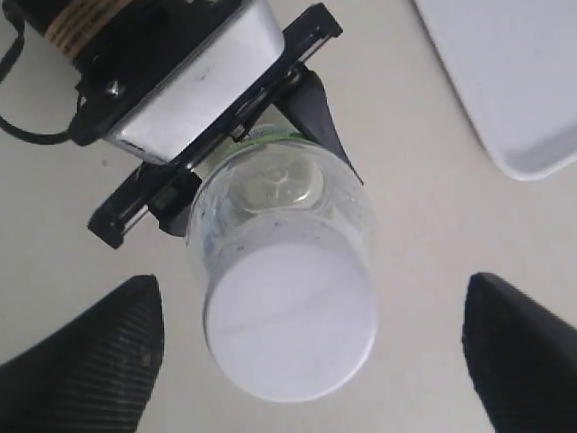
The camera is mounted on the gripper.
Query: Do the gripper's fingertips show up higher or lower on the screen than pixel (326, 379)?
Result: Higher
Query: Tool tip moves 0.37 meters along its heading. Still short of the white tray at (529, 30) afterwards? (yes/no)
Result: No
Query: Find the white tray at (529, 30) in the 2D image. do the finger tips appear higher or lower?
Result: Lower
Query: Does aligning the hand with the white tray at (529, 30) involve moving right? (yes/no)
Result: Yes
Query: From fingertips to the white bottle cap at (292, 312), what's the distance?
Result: 6 millimeters
